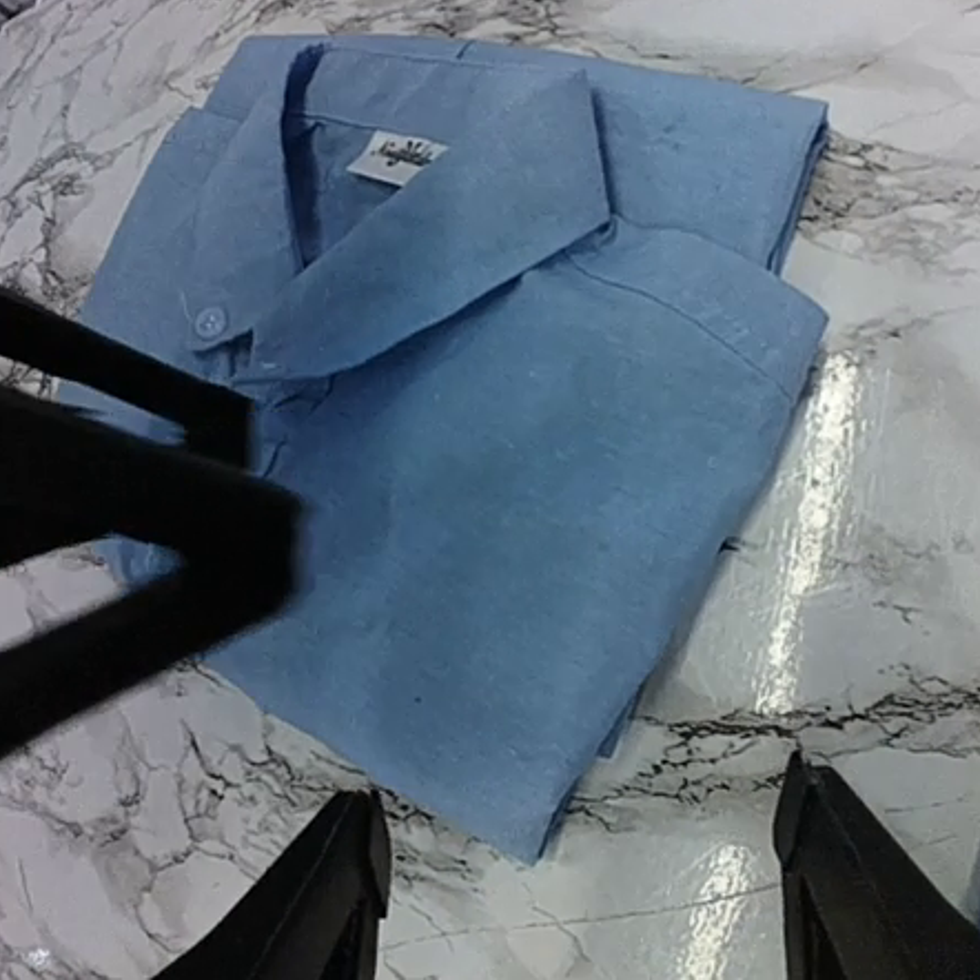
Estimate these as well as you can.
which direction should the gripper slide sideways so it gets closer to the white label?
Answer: left
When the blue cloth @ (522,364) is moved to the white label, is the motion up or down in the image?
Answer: up
